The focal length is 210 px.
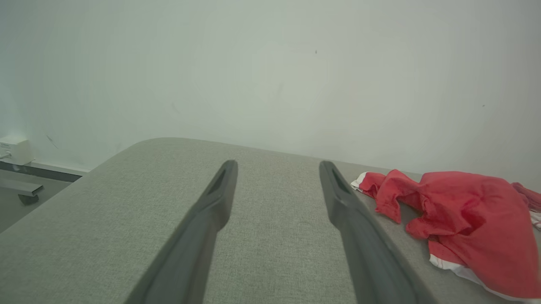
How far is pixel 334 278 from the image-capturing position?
22.4cm

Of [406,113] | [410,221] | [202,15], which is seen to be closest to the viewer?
[410,221]

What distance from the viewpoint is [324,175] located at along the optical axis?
10.4 centimetres

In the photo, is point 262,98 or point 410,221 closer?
point 410,221

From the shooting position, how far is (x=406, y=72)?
0.59m

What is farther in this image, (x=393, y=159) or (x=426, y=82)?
(x=393, y=159)

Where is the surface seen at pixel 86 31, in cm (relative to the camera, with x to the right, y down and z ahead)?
(-52.7, -33.4, 57.0)

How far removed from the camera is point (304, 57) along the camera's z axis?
58.2cm

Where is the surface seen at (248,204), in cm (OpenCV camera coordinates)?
(-2.9, 8.7, 30.5)

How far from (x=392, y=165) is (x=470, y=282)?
0.50 m

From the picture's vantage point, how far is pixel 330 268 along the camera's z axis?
0.765 feet

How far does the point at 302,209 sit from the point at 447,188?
0.20m

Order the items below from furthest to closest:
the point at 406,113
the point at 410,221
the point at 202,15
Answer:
the point at 406,113
the point at 202,15
the point at 410,221

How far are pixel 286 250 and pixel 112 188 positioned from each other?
10.91 inches

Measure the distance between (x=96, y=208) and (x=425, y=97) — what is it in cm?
82.2

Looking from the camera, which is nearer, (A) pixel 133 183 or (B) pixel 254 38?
(A) pixel 133 183

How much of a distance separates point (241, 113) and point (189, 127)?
0.584 ft

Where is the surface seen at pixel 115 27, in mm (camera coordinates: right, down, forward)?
(-433, -338, 565)

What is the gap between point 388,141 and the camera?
26.42 inches

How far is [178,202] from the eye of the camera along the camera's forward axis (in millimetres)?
298

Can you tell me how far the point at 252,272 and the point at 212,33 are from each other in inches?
22.95

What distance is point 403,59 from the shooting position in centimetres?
57.6

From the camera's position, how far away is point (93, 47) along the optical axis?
23.13 inches
